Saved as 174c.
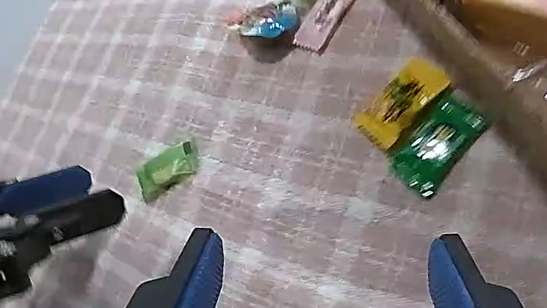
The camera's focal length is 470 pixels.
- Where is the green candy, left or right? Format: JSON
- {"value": "right"}
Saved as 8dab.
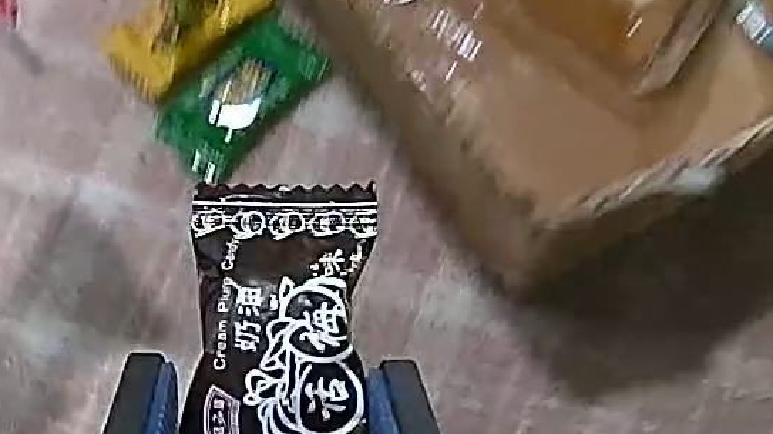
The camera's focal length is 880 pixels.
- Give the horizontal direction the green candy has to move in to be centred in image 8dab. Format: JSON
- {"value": "right"}
